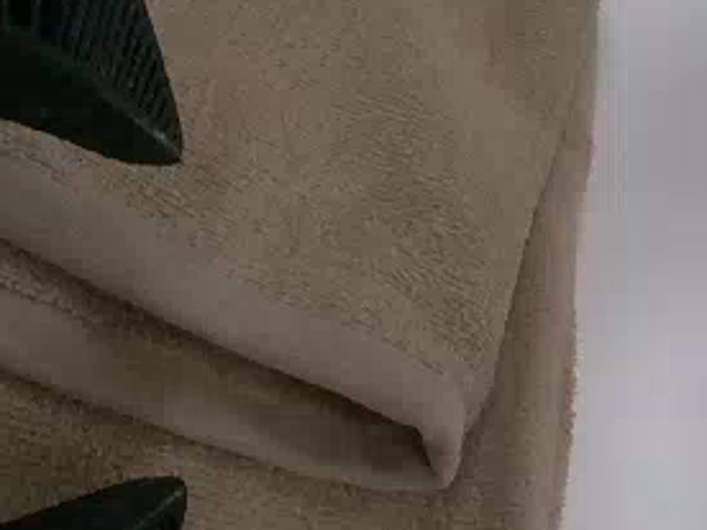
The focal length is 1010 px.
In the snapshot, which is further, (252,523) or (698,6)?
(698,6)

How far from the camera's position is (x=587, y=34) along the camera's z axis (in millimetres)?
354

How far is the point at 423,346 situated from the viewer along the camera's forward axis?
241 mm

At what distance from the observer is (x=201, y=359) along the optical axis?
227 mm

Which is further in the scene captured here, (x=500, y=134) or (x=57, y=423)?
(x=500, y=134)

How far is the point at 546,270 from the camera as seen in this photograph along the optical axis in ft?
0.930

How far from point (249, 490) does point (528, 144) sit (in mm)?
142

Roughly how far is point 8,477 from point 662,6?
1.063ft

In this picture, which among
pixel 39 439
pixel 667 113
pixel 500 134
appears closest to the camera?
pixel 39 439

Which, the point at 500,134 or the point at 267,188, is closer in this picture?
the point at 267,188

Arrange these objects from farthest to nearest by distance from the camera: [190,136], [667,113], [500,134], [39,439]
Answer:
[667,113] → [500,134] → [190,136] → [39,439]

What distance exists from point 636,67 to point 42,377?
259 mm

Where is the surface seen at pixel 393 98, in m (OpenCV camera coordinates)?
(0.012, -0.046, 0.288)

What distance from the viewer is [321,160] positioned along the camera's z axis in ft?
0.870

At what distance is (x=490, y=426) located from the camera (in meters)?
0.247

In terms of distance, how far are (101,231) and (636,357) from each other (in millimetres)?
160

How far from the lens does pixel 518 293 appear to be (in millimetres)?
275

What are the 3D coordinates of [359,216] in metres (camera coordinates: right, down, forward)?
(0.002, -0.012, 0.259)

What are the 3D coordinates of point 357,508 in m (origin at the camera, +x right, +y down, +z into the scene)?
(0.001, 0.055, 0.227)

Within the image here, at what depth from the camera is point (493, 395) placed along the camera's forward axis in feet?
0.829

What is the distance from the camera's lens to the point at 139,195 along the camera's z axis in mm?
234

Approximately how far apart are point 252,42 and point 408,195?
0.058 metres
